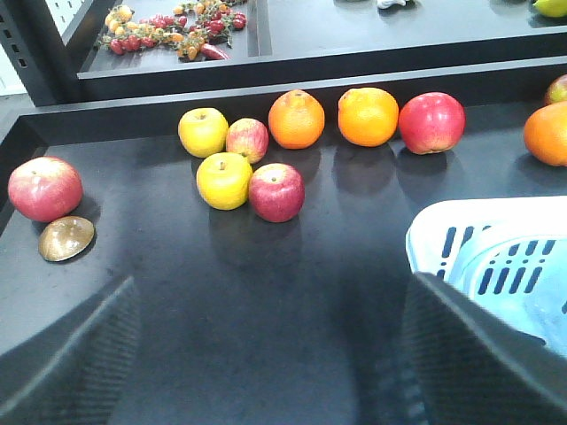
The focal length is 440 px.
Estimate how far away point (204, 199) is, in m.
0.62
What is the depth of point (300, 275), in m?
0.55
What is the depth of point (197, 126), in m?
0.68
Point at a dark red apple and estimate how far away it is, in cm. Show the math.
Position in the image: (44, 186)
Edges: (31, 159), (60, 217)
Size in pixels = sqrt((60 - 31)^2 + (217 - 159)^2) = 65 px
True size: about 9.0 cm
Depth = focal length * true size / size in pixels = 440 * 9.0 / 65 = 60.9 cm
